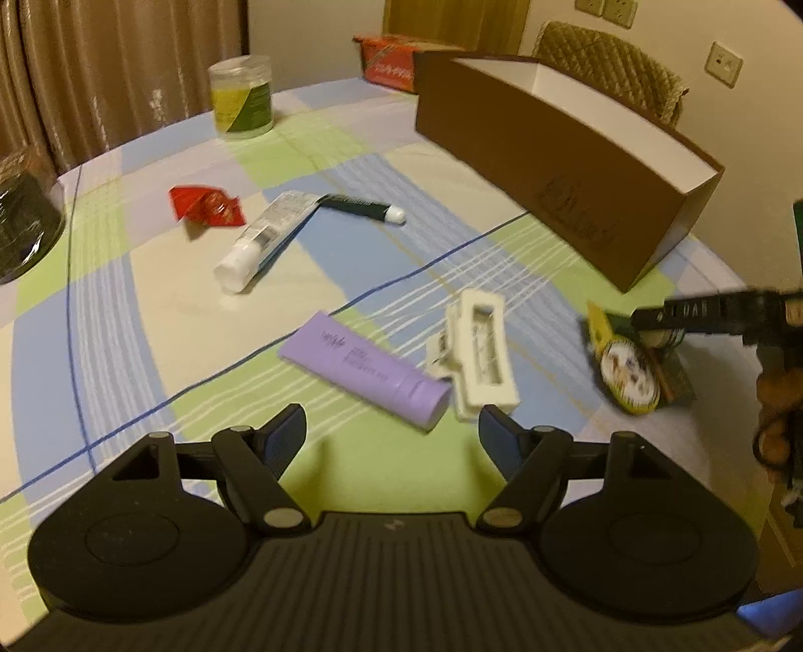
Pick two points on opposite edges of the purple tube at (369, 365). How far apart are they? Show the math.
Actual span ~ 3.1 cm
Edges: (354, 394), (380, 347)
Span in the image = sqrt((380 - 354)**2 + (394 - 347)**2) = 54 px
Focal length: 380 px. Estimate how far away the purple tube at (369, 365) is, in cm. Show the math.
Depth = focal length * actual span / span in the image = 380 * 3.1 / 54 = 21.8 cm
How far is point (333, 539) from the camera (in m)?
0.055
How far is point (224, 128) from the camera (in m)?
0.395
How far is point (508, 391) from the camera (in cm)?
20.2
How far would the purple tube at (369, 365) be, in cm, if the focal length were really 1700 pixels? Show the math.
Depth = focal length * actual span / span in the image = 1700 * 3.1 / 54 = 97.6 cm
